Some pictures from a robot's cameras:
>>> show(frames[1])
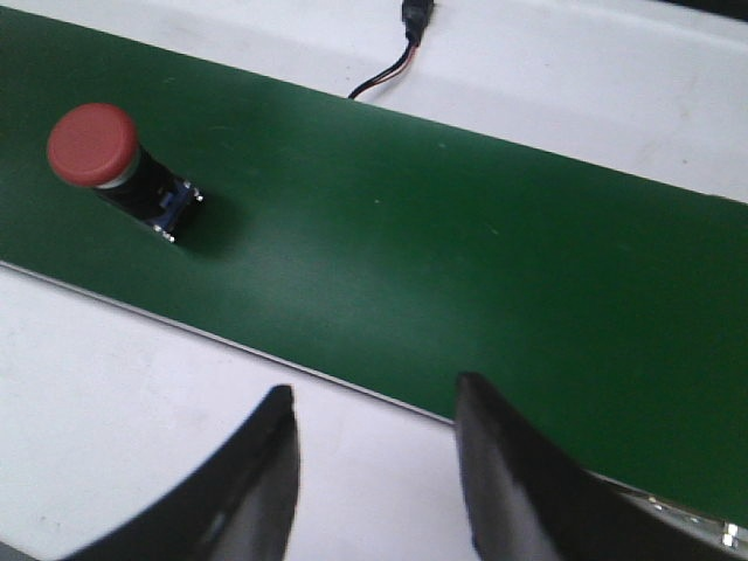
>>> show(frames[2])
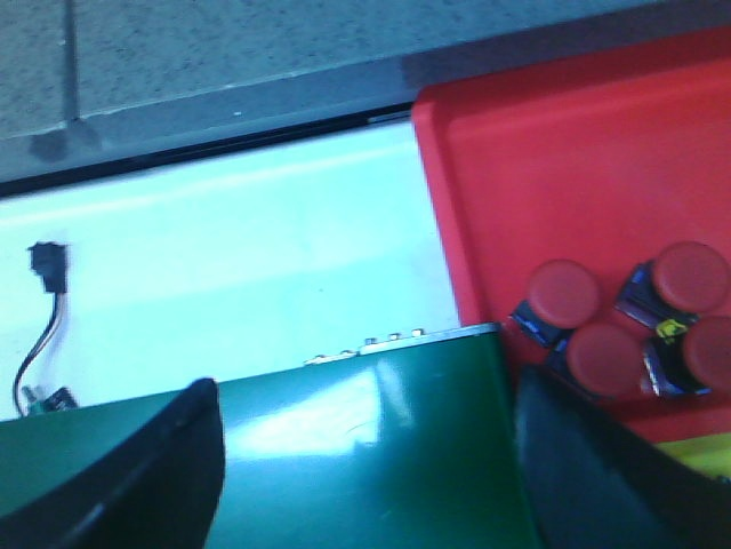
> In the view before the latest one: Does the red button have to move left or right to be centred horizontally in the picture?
right
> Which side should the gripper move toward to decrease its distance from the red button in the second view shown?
right
